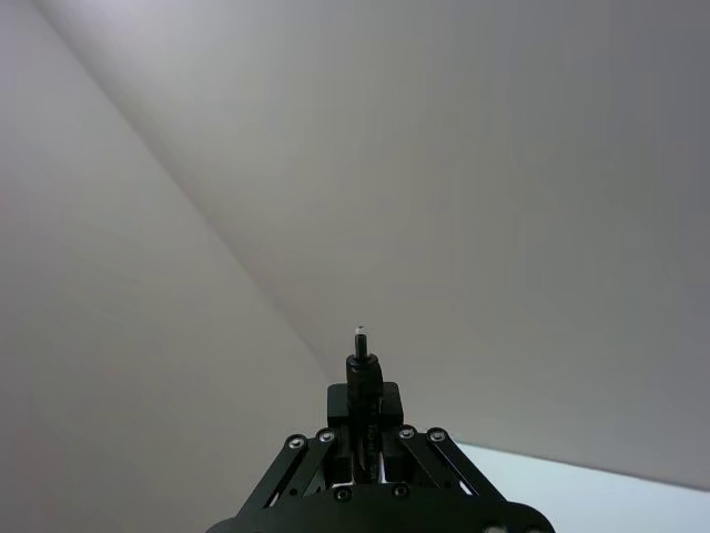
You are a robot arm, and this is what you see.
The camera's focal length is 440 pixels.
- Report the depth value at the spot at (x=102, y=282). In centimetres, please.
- 67.9 centimetres
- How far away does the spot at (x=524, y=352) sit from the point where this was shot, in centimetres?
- 39.1 centimetres
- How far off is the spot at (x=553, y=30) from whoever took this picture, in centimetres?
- 21.6 centimetres
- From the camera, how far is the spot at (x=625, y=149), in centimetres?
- 22.6 centimetres
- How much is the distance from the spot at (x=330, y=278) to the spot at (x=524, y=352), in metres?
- 0.272 metres
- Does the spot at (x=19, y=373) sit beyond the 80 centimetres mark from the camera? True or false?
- False
